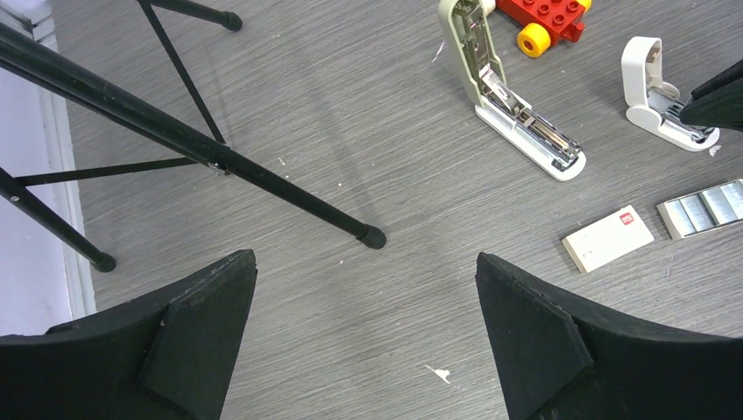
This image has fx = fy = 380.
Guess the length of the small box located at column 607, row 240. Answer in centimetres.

5.8 cm.

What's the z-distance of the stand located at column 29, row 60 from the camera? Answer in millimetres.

160 mm.

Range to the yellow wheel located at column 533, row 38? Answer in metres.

0.322 m.

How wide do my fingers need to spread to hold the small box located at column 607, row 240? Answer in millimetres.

30 mm.

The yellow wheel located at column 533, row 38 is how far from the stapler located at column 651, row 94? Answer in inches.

4.0 in.

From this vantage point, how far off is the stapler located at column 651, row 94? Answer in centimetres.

29.5 cm.

